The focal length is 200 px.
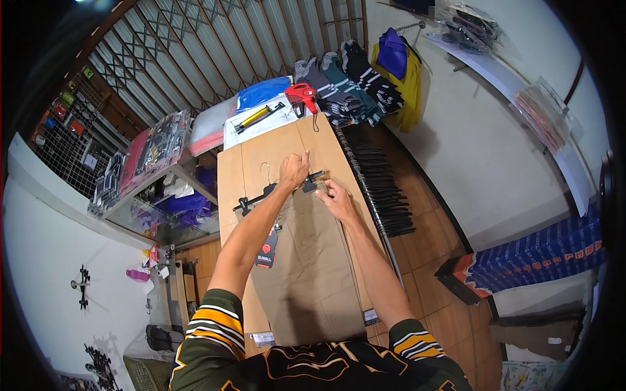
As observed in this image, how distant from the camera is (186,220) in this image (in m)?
1.360

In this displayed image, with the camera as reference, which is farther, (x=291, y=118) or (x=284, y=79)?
(x=284, y=79)

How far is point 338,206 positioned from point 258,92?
88.2cm

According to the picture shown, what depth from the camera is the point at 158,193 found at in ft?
3.540

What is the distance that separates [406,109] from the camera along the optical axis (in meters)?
1.205

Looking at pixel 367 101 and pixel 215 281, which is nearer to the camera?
pixel 215 281

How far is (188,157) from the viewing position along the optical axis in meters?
1.013

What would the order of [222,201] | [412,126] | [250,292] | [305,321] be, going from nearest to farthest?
[305,321]
[250,292]
[222,201]
[412,126]

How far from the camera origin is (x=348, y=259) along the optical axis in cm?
52.6

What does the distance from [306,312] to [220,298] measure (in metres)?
0.313

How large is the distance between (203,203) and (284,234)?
88.1 centimetres

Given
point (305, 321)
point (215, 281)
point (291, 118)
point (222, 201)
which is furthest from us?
point (291, 118)

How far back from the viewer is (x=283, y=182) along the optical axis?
52.2 cm

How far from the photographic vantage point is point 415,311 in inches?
46.78

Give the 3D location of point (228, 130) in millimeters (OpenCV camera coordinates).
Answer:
(-392, -337, 871)

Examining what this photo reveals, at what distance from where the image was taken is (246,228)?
38.2cm

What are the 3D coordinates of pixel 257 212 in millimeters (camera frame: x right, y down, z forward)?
(-112, 27, 423)

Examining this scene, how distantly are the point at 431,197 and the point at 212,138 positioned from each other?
1.648 metres

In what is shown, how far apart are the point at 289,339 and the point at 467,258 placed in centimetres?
127.1

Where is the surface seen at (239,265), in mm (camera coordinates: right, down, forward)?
(-124, 117, 329)

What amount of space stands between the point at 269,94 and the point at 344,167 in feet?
2.076

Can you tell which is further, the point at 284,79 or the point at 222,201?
the point at 284,79

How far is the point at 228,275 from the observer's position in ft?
0.962
